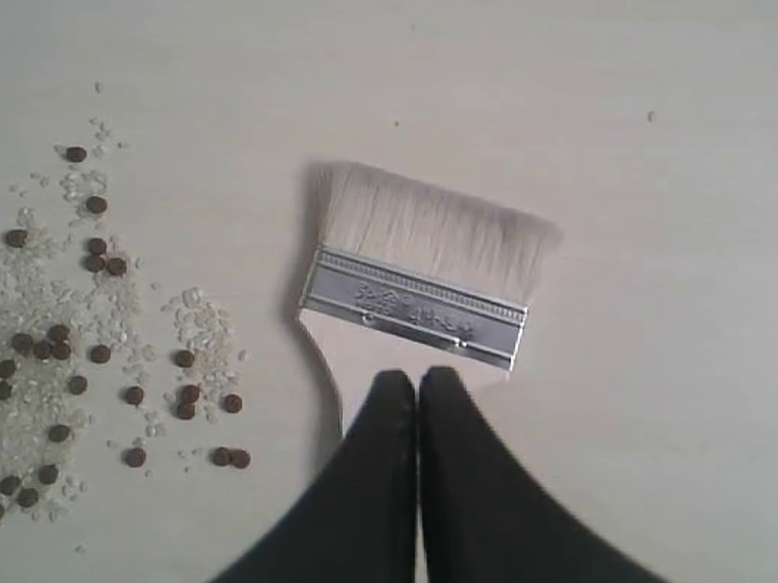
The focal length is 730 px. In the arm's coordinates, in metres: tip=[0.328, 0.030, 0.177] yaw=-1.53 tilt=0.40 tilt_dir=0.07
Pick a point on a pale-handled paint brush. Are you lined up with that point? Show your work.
Pale-handled paint brush: at (422, 279)
Going straight down, the gripper lands at: (404, 322)
Gap right in the picture ≈ 0.007 m
Gap up in the picture ≈ 0.018 m
Picture right, in the arm's axes = (cos(yaw), sin(yaw)) = (cos(-1.53), sin(-1.53)) = (0.041, -0.999)
Picture up, in the arm's axes = (-sin(yaw), cos(yaw)) = (0.999, 0.041)
Move = gap right × picture right + gap up × picture up = 0.007 × (0.041, -0.999) + 0.018 × (0.999, 0.041) = (0.018, -0.006) m
New position = tip + move = (0.328, 0.030) + (0.018, -0.006) = (0.346, 0.024) m
Distance to move = √(0.018² + (-0.006)²) = 0.019 m
Lined up (within 0.02 m)? 0.019 < 0.02, so yes
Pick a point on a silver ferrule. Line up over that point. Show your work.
Silver ferrule: at (350, 287)
Going straight down, the gripper lands at: (404, 322)
Gap right in the picture ≈ -0.023 m
Gap up in the picture ≈ 0.014 m
Picture right, in the arm's axes = (cos(yaw), sin(yaw)) = (cos(-1.53), sin(-1.53)) = (0.041, -0.999)
Picture up, in the arm's axes = (-sin(yaw), cos(yaw)) = (0.999, 0.041)
Move = gap right × picture right + gap up × picture up = -0.023 × (0.041, -0.999) + 0.014 × (0.999, 0.041) = (0.013, 0.024) m
New position = tip + move = (0.328, 0.030) + (0.013, 0.024) = (0.341, 0.054) m
Distance to move = √(0.013² + 0.024²) = 0.027 m
Lined up before the move (within 0.02 m)? 0.027 ≥ 0.02, so no
